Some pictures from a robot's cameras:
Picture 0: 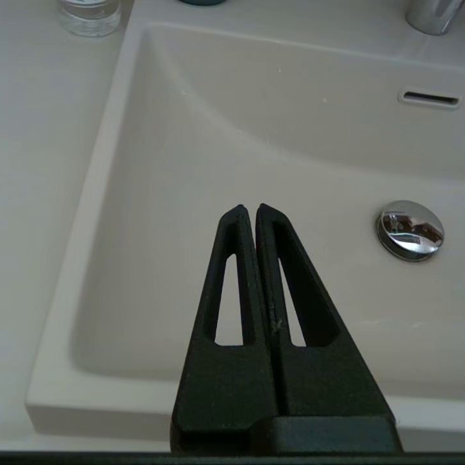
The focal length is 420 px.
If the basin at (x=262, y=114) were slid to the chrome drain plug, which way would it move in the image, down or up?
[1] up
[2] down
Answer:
[2]
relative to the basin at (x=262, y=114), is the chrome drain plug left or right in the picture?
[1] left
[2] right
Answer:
[2]
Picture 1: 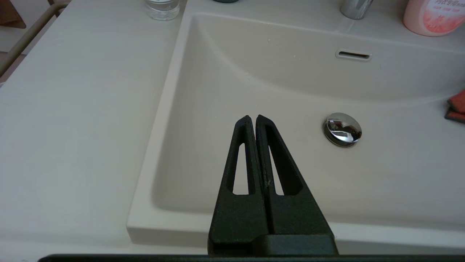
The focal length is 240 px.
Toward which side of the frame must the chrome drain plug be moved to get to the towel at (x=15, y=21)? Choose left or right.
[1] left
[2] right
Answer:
[1]
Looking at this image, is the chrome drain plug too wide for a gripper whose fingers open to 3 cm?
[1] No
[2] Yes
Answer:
[2]
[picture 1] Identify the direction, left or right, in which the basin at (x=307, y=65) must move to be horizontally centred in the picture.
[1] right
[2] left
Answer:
[2]
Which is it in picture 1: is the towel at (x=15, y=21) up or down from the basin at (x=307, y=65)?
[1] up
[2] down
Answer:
[1]
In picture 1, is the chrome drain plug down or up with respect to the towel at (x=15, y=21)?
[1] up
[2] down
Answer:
[2]
